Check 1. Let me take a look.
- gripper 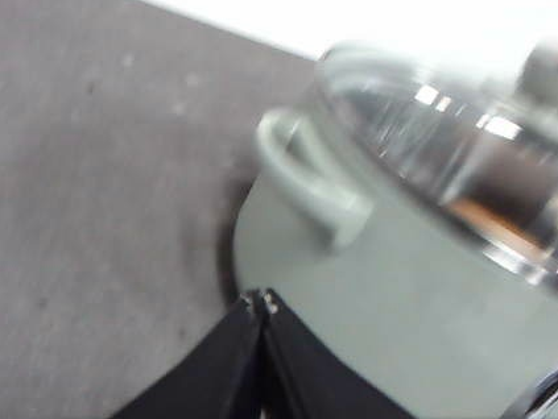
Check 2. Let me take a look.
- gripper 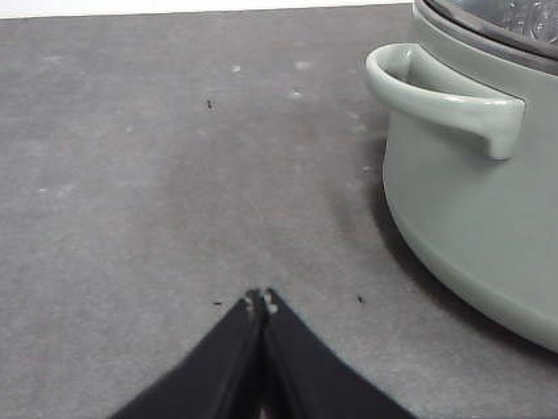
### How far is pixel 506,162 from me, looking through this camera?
about 23.1cm

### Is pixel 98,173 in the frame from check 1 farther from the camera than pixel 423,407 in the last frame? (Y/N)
Y

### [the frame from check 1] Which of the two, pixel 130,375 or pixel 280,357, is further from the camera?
pixel 130,375

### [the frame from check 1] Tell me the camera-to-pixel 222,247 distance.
about 40.1cm

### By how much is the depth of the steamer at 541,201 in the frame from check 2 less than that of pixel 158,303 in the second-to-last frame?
10.7cm

